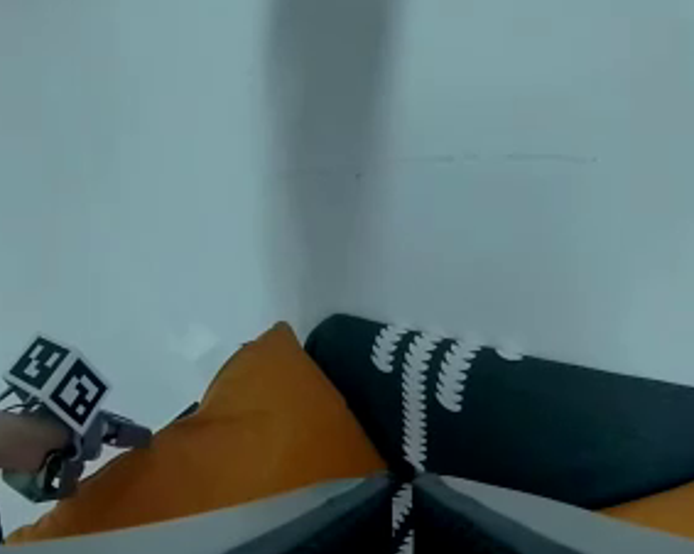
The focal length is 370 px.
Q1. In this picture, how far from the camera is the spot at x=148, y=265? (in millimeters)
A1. About 1214 mm

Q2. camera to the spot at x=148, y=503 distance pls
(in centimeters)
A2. About 40.7 cm

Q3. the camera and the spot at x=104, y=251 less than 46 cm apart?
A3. No

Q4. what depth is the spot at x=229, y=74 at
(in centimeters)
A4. About 61.5 cm

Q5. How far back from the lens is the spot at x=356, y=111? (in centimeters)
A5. About 50.4 cm

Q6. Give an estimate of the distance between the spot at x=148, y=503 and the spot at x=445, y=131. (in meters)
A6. About 0.603 m

